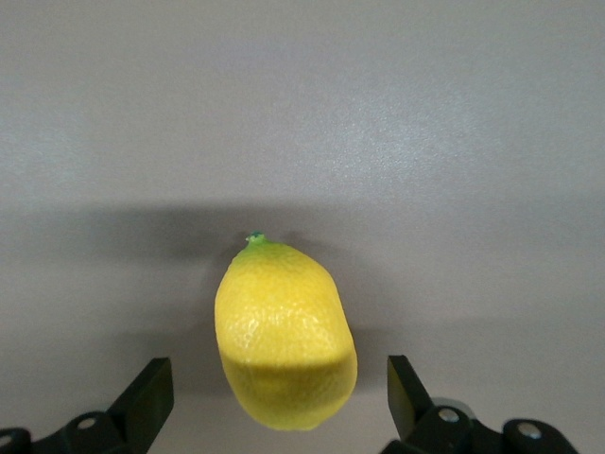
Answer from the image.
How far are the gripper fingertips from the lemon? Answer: 0.023 m
